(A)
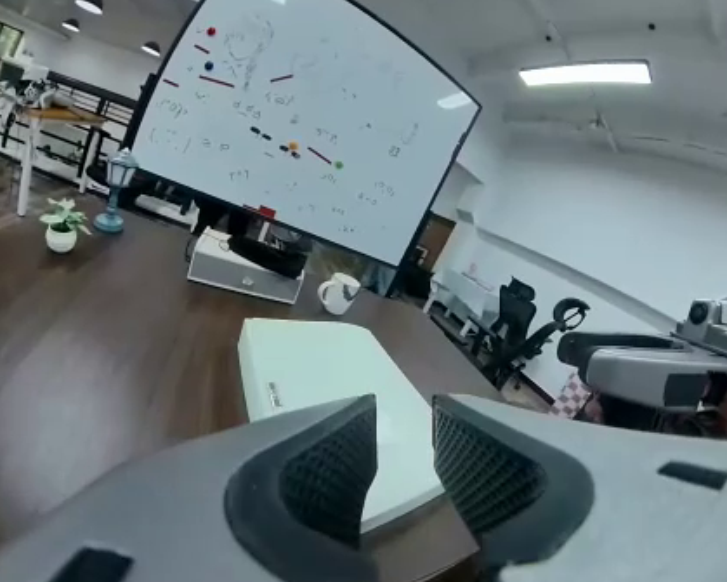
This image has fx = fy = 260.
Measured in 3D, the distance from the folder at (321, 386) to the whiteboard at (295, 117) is 2.9 ft.
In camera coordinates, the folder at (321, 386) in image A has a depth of 1.1 ft.
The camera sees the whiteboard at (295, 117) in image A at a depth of 2.7 ft.
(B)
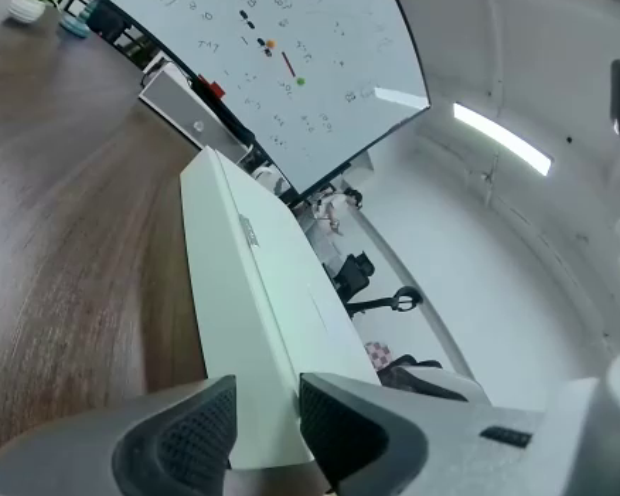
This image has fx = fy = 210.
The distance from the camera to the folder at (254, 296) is 0.4 ft.
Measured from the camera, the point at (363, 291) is 10.7 ft away.
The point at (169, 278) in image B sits 0.4 ft from the camera.
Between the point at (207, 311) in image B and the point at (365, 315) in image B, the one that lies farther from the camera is the point at (365, 315) in image B.
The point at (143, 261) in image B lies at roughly 0.4 ft from the camera.
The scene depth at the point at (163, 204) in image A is 8.0 ft.
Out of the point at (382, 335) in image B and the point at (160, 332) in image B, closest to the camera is the point at (160, 332) in image B.
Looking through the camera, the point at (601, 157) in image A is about 7.0 ft away.
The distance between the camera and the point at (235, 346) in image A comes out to 1.4 ft.
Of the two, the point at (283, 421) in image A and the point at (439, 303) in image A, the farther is the point at (439, 303) in image A.
